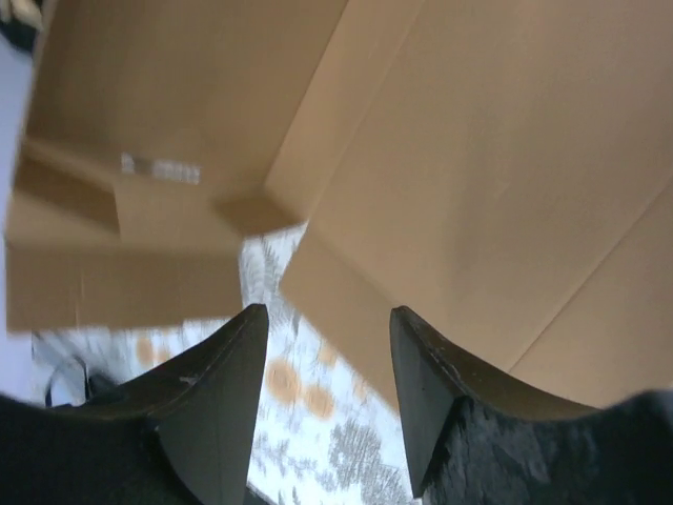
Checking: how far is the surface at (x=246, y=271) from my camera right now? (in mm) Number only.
410
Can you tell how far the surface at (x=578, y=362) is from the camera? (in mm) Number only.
253
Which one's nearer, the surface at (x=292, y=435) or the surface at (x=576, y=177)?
surface at (x=576, y=177)
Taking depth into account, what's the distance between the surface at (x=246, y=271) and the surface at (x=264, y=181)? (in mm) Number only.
83
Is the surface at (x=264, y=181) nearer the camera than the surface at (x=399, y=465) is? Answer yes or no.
No
